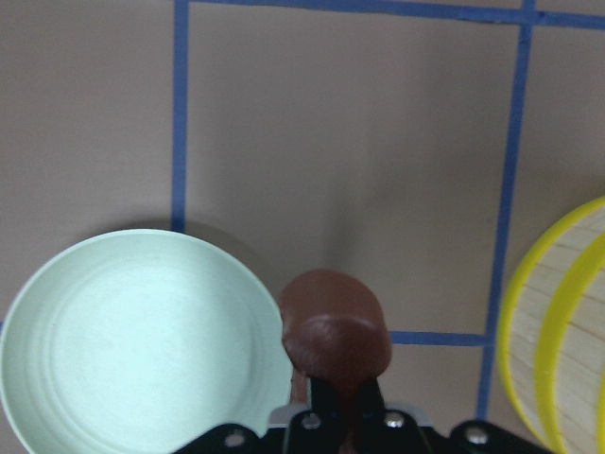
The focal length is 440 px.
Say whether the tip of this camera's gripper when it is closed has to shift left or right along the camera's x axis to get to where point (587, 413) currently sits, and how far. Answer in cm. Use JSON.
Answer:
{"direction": "right", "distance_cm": 14.2}

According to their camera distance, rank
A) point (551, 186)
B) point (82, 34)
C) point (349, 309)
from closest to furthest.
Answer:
1. point (349, 309)
2. point (82, 34)
3. point (551, 186)

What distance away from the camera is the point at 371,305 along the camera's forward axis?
149 mm

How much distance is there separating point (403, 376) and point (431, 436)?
0.238m

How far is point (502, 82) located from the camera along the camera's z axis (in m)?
0.318

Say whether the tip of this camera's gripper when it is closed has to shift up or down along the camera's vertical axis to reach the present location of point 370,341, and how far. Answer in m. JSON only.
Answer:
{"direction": "up", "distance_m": 0.022}

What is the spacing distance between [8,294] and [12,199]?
0.070 meters

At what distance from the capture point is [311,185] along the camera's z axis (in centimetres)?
32.0

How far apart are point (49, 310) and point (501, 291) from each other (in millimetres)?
335

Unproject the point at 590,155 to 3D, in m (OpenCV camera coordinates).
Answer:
(0.213, -0.053, 0.328)

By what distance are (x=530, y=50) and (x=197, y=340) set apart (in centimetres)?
32.4

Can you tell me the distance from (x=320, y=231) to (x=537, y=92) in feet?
0.619

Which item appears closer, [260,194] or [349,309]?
[349,309]

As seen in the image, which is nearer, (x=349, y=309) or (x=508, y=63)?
(x=349, y=309)

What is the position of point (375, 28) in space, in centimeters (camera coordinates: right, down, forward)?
(4.9, -14.0, 31.0)

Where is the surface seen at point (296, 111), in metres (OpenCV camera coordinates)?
(-0.007, -0.083, 0.313)

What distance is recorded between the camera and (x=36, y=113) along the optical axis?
0.304 m

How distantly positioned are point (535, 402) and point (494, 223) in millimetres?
126

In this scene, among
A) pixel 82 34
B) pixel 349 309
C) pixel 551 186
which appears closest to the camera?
pixel 349 309

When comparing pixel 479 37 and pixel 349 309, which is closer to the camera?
pixel 349 309

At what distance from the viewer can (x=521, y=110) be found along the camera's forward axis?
0.321m

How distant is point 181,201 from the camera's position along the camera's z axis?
31.6cm

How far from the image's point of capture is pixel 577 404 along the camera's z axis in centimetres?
24.6

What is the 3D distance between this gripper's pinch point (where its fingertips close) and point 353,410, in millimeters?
19

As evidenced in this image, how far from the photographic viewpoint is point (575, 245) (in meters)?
0.294

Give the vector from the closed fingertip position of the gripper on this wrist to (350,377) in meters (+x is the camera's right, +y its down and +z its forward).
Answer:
(0.002, -0.011, -0.023)

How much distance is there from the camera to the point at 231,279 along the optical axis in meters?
0.313
